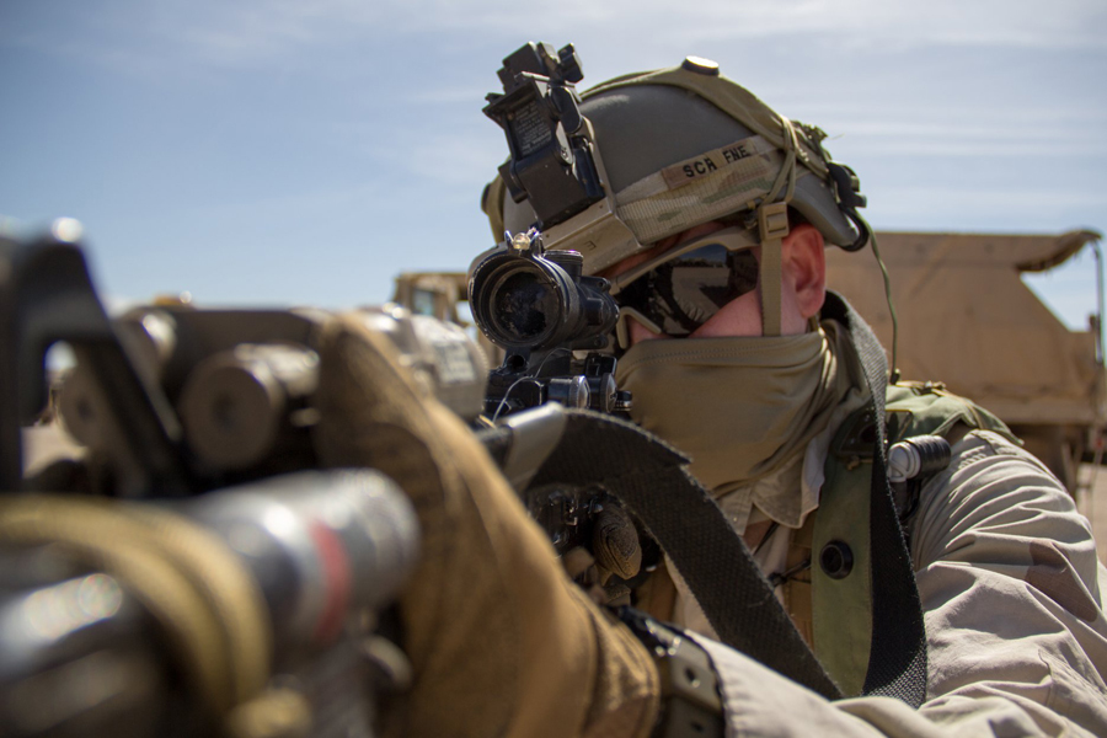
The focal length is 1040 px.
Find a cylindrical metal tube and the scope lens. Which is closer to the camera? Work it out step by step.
Cylindrical metal tube: at (317, 544), depth ≈ 28.7 cm
Scope lens: at (523, 305), depth ≈ 56.8 cm
Comparison: 28.7 < 56.8
Closer: cylindrical metal tube
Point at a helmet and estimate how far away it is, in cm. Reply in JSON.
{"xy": [696, 167], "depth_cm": 73.6}
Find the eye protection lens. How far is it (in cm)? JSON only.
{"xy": [691, 284], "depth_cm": 71.8}
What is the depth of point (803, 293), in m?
0.771
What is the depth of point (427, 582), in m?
0.326
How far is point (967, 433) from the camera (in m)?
0.685
